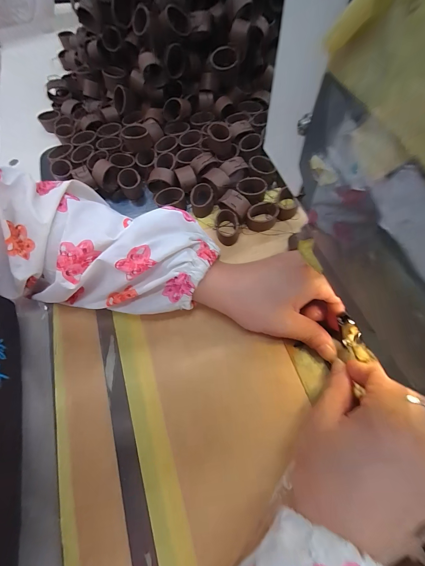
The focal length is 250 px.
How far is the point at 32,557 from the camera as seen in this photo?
6.93 inches

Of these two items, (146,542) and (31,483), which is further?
(31,483)

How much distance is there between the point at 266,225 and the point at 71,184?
18.0 centimetres

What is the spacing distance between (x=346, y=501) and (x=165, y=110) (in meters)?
0.400

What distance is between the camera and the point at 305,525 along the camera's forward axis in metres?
0.127

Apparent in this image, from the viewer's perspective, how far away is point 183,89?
1.041ft

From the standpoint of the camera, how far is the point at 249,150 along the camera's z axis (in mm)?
287

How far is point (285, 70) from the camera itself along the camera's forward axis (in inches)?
4.58

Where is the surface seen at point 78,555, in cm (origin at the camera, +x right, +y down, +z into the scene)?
(-8.8, 18.0, 17.1)

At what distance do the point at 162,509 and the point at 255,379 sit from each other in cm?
10.8

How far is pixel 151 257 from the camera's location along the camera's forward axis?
186mm

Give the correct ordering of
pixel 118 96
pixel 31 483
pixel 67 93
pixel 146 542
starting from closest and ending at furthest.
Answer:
pixel 146 542 < pixel 31 483 < pixel 118 96 < pixel 67 93

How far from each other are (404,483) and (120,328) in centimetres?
21.6

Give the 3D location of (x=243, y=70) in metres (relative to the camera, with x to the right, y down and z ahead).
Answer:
(0.038, -0.262, 0.305)

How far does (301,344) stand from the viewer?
0.704 ft

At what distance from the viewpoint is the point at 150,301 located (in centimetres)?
20.2

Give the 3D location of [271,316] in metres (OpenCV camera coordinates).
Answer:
(0.045, 0.026, 0.192)

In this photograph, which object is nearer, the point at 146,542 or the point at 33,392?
the point at 146,542

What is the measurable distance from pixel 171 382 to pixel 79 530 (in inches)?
4.29

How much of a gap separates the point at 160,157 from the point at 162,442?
28.5cm

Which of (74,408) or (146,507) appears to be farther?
(74,408)

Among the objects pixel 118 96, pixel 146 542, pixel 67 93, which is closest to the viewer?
pixel 146 542

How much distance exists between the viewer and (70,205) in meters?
0.203
